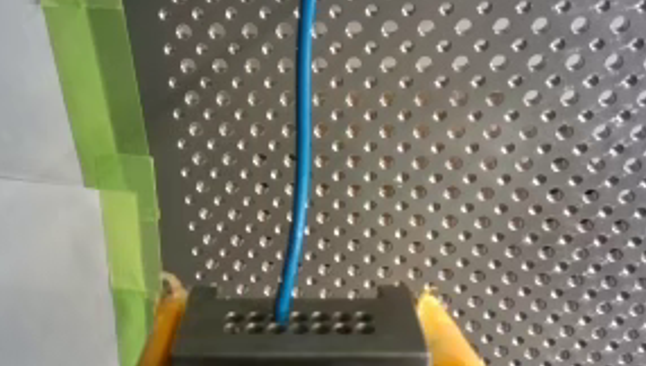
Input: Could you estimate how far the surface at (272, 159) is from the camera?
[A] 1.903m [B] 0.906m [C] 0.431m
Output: C
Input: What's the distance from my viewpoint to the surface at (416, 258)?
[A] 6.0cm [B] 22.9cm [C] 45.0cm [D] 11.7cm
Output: C
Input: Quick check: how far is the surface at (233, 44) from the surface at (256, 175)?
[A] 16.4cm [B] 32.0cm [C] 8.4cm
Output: C
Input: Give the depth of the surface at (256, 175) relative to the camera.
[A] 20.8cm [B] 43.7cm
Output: B
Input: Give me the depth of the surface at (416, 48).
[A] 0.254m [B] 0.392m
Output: B
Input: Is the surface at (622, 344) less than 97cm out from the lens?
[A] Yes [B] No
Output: A
